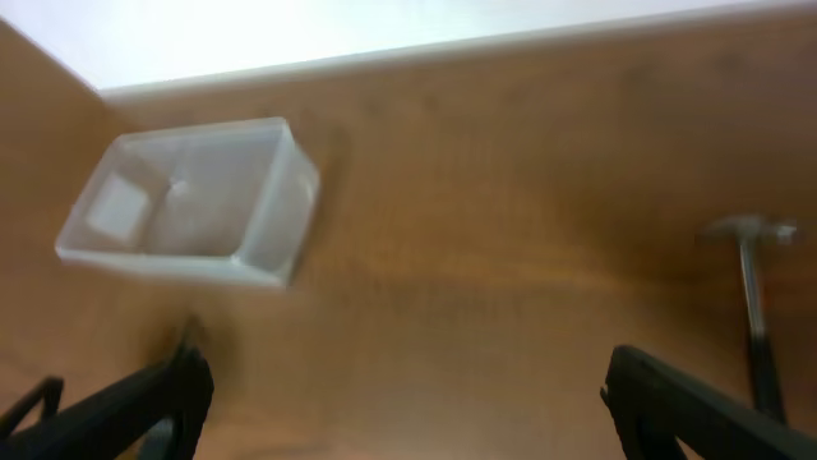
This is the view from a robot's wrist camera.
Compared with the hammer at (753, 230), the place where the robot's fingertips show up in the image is lower.
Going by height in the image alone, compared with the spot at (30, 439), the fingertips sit higher.
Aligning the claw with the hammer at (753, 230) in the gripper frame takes 0.300 metres to the right and 0.078 metres down.
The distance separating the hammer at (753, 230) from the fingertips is 0.399 metres.
